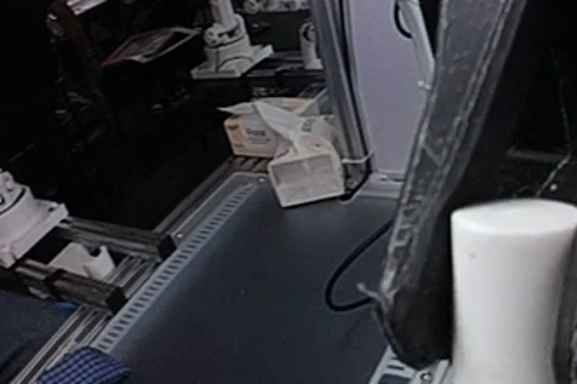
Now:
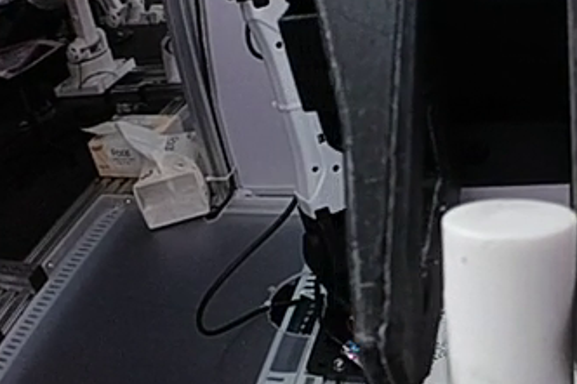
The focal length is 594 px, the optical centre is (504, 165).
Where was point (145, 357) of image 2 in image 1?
[268, 328]
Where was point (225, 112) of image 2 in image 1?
[364, 95]
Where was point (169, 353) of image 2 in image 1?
[293, 327]
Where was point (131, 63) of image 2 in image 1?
[268, 49]
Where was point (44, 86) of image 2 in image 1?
[179, 72]
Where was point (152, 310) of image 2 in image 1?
[279, 284]
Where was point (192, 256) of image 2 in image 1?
[323, 235]
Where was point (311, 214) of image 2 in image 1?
hidden
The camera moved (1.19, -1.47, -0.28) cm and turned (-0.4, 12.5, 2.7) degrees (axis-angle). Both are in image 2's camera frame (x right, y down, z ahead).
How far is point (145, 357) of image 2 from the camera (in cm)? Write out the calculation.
Same point in image 1: (268, 328)
Lens distortion: too large to triangulate
Depth by eye ≈ 52.9 cm
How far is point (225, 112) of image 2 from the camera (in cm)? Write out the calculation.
Same point in image 1: (364, 95)
Lens distortion: too large to triangulate
Depth by eye ≈ 72.9 cm
